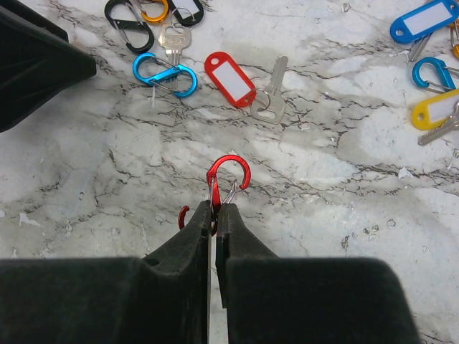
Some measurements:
[request] If you covered the half of the photo that does show the yellow plastic tag at 431,112, which half would stay visible, right or left?
[reply] left
[request] Is the x-value of the metal key at 176,41 larger than that of the blue plastic tag at 437,13 in the image?
[reply] no
[request] Which of the yellow plastic tag at 431,112 or the blue plastic tag at 437,13 would a wiper moving downward from the image's top border reach sooner?
[reply] the blue plastic tag
[request] Reading the picture as a north-up map, is the yellow plastic tag at 431,112 further north than the blue plastic tag at 437,13?
[reply] no
[request] Does nudging the yellow plastic tag at 431,112 on its left side, as the camera sees it, move it closer or farther, relative to the metal key at 176,41?
[reply] farther
